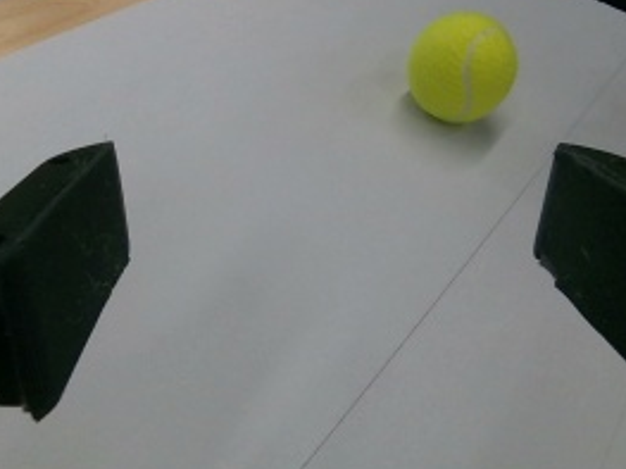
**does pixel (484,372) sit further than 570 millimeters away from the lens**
No.

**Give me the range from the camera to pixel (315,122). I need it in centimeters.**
32.0 centimeters.

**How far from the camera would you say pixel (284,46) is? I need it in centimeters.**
36.8 centimeters.

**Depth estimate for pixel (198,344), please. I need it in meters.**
0.220 meters.

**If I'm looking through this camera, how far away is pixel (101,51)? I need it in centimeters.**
33.7 centimeters.

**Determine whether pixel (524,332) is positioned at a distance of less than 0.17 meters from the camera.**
No.

